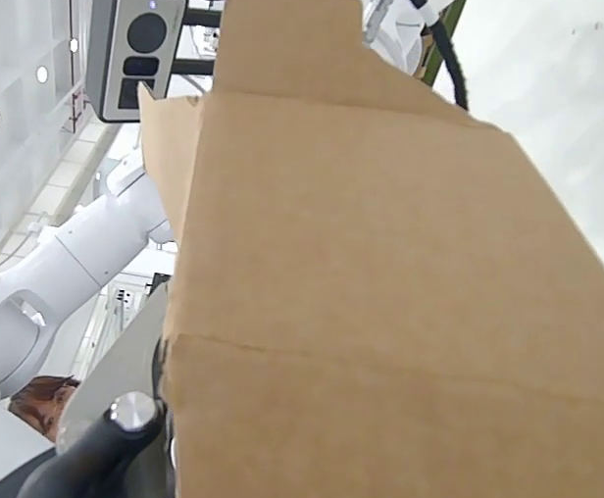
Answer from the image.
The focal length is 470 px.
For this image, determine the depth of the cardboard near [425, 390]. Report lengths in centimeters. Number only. 6.3
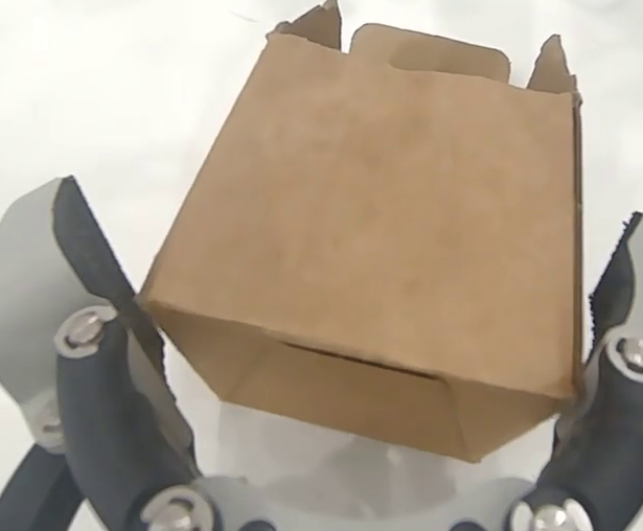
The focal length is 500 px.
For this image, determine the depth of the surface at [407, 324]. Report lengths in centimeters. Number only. 9.9
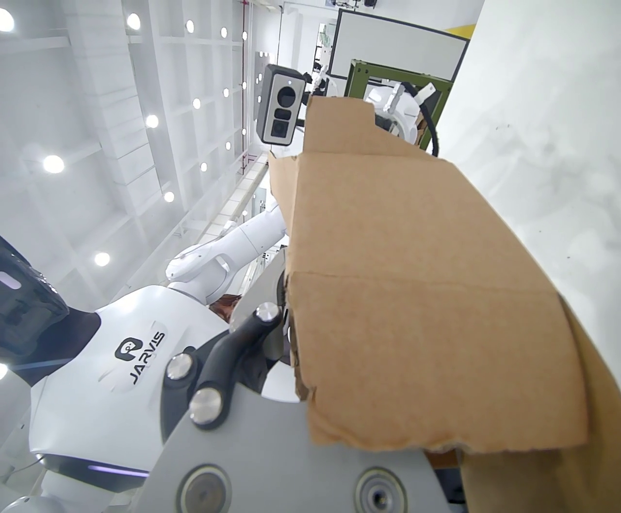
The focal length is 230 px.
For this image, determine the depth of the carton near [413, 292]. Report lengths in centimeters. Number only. 6.0
